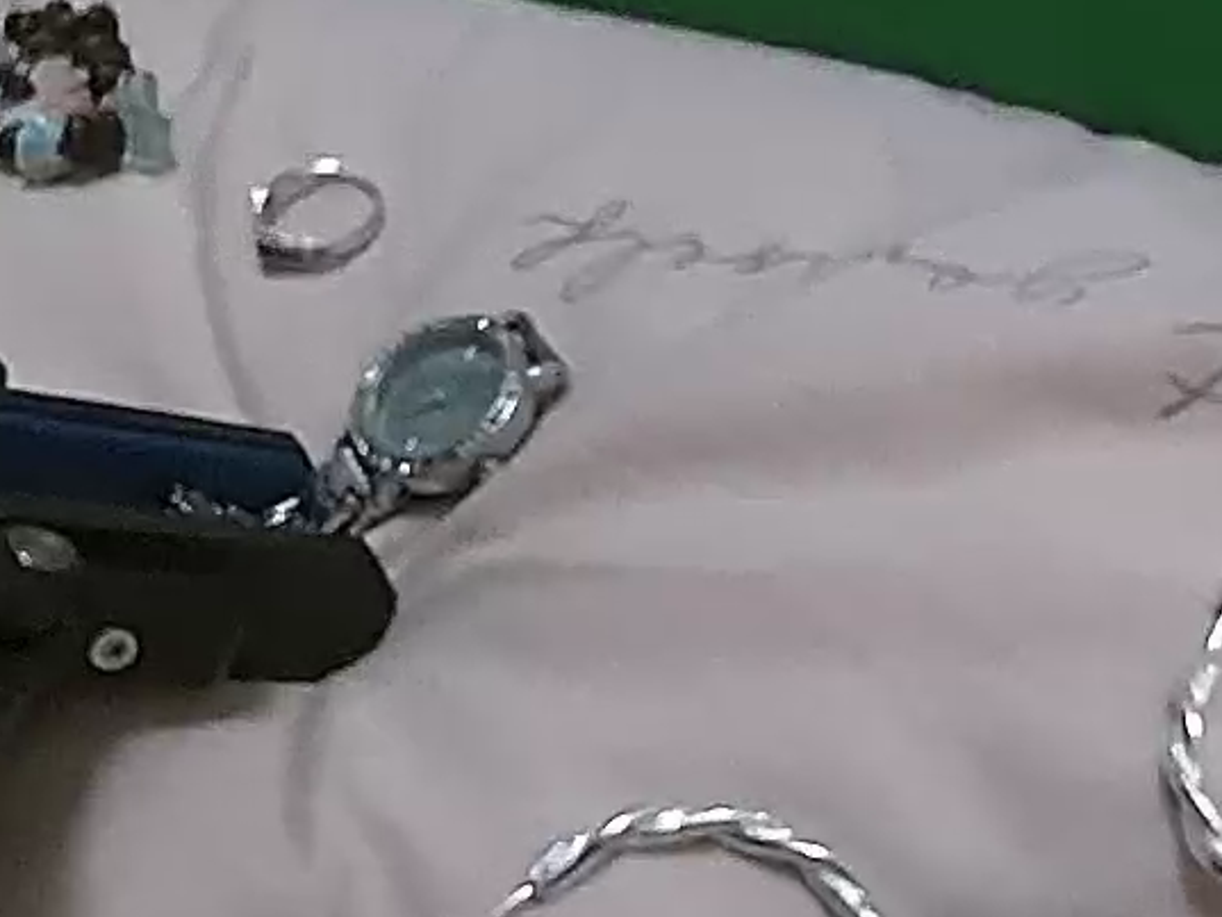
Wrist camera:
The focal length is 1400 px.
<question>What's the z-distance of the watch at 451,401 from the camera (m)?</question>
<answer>Roughly 0.159 m from the viewpoint.</answer>
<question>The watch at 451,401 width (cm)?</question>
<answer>Close to 3.3 cm.</answer>
